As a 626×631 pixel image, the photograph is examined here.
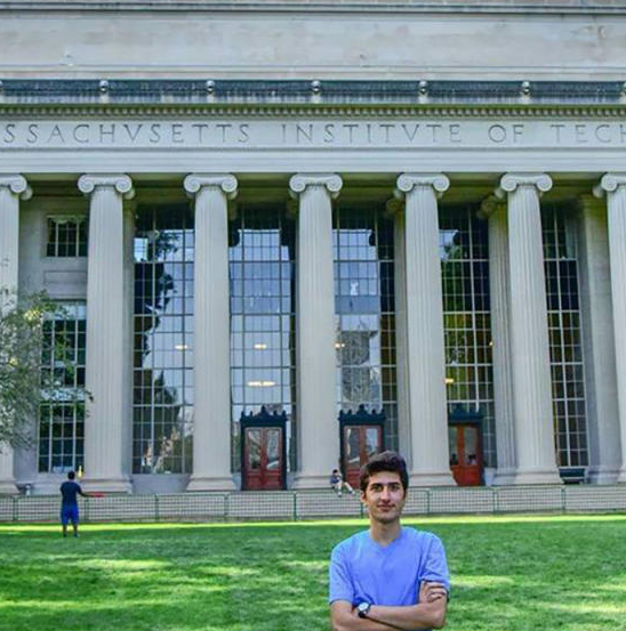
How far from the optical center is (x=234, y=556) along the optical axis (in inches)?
895

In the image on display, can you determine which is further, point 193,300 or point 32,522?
point 193,300

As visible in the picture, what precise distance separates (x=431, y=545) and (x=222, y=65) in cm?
4374

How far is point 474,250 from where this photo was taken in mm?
48706

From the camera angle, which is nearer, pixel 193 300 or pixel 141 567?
pixel 141 567

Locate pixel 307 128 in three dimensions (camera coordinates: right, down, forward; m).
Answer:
(-0.19, -6.94, 44.85)

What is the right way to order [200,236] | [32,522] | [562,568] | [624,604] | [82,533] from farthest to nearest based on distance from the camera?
[200,236], [32,522], [82,533], [562,568], [624,604]

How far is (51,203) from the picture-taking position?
4702cm

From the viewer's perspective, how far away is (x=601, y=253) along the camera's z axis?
156 feet

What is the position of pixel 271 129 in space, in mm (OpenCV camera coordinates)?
(-1544, -6892, 44827)

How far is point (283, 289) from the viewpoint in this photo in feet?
157

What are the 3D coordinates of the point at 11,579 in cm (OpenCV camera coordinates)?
(-504, 441, 2074)

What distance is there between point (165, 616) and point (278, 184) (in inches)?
1196

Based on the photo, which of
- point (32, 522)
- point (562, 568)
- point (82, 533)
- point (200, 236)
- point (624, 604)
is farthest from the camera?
point (200, 236)

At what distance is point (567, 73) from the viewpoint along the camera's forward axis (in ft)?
158

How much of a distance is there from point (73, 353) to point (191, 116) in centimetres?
1003

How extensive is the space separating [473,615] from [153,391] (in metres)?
31.3

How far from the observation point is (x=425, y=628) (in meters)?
6.10

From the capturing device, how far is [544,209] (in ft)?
161

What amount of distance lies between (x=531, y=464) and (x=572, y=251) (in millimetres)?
9707

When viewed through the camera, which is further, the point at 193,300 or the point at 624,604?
the point at 193,300

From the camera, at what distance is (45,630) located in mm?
16246

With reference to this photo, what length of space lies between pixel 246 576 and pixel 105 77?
31038 millimetres
